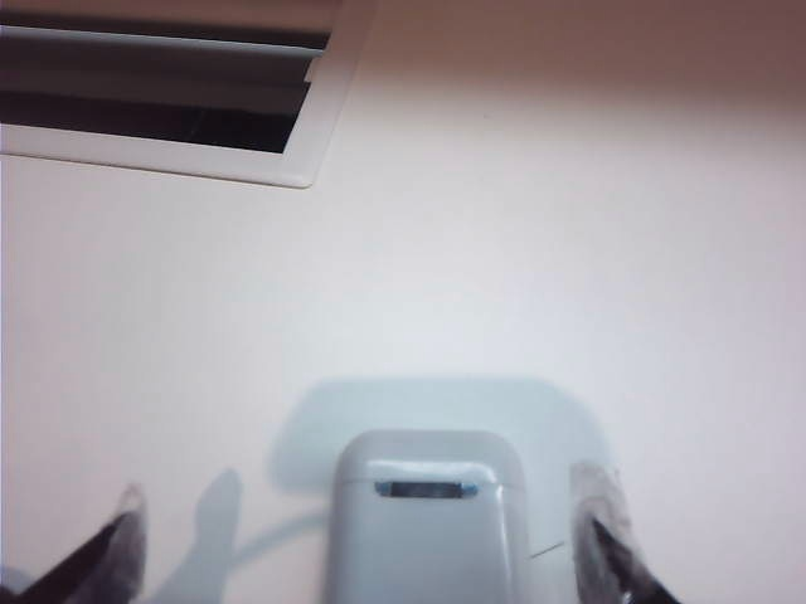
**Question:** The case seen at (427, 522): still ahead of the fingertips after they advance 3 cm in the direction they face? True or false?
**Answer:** false

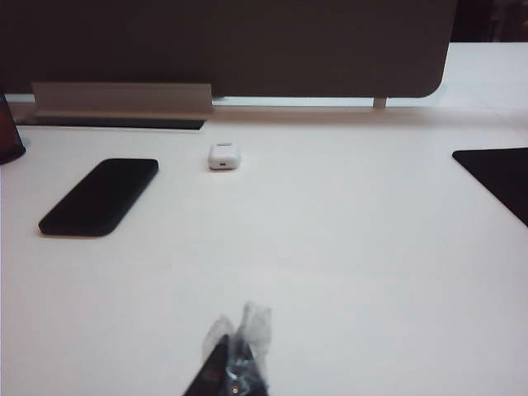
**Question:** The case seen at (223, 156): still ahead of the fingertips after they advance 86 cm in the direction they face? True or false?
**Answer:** false

